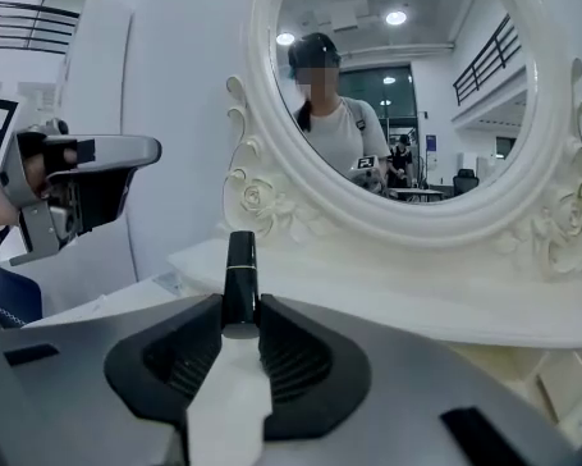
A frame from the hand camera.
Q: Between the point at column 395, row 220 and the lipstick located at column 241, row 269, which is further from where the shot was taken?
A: the point at column 395, row 220
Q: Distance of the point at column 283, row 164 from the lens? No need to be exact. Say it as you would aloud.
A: two hundred eighty-nine millimetres
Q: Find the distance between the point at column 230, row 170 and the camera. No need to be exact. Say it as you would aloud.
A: three hundred thirty-six millimetres
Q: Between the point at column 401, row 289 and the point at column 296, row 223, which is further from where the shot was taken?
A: the point at column 296, row 223
